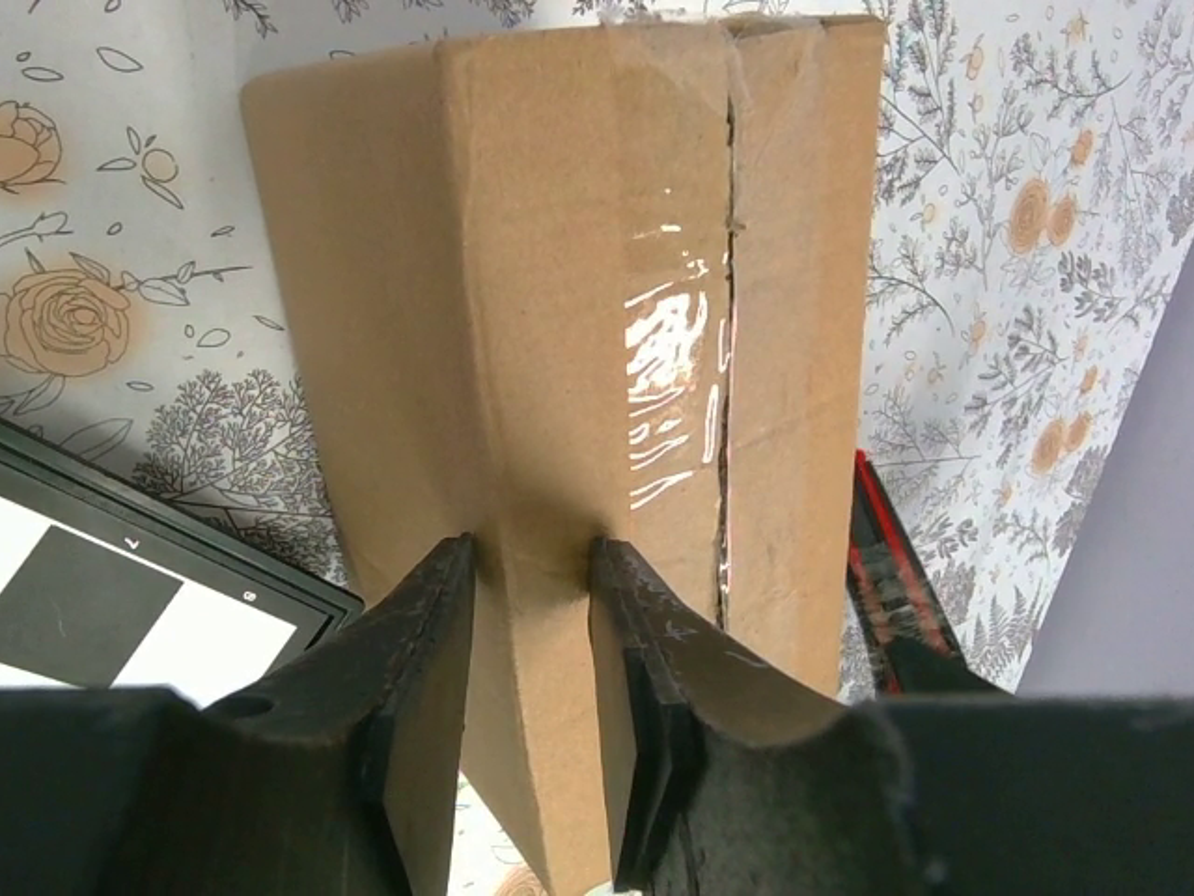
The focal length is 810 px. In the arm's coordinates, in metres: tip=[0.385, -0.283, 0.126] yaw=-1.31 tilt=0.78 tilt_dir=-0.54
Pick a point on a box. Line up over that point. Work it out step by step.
Box: pixel (568, 204)
Where the gripper would land: (540, 557)
Gap right in the image: about -0.002 m
Gap up in the image: about 0.063 m
Image right, in the arm's axes = (cos(yaw), sin(yaw)) = (cos(-1.31), sin(-1.31)) = (0.258, -0.966)
Image up, in the arm's axes = (-sin(yaw), cos(yaw)) = (0.966, 0.258)
Move = gap right * image right + gap up * image up = -0.002 * (0.258, -0.966) + 0.063 * (0.966, 0.258) = (0.060, 0.018) m
Goal = tip + move = (0.385, -0.283) + (0.060, 0.018) = (0.445, -0.265) m
Distance to move = sqrt(0.060^2 + 0.018^2) = 0.063 m
Lined up already (within 0.02 m)? 0.063 >= 0.02, so no
